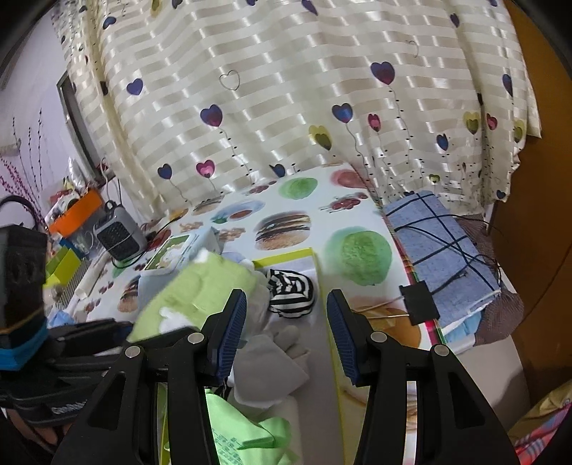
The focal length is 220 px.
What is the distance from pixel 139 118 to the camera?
43.1 cm

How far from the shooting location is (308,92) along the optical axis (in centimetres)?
41.9

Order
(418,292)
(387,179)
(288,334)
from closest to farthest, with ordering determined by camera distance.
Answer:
(288,334) → (418,292) → (387,179)

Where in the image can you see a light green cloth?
[247, 429]

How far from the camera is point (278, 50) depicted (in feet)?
1.169

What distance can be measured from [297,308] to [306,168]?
16.91 inches

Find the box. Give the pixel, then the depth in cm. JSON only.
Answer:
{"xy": [286, 255], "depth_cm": 25.9}

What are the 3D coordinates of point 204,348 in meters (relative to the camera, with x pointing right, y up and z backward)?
(-0.030, -0.041, -0.073)

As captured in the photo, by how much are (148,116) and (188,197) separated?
269 mm

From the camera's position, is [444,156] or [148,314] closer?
[148,314]

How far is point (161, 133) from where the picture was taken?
0.474 m

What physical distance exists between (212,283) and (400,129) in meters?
0.573

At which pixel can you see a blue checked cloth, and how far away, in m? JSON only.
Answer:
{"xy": [439, 250], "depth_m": 0.413}

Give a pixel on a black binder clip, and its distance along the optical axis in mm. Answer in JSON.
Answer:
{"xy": [418, 302], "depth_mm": 186}

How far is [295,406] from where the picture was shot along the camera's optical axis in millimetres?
135

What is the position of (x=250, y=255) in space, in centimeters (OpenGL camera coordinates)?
(-5.1, -2.4, -32.9)

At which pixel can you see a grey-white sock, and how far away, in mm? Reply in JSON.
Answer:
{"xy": [271, 361], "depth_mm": 140}

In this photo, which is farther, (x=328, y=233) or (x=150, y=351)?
(x=328, y=233)

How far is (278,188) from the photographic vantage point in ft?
1.594

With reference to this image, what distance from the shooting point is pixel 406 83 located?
0.374 meters

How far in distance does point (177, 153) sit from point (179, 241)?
34.3cm

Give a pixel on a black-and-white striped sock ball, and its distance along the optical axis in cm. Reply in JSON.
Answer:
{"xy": [291, 293], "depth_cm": 21.7}

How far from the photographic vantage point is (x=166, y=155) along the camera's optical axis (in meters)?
0.508
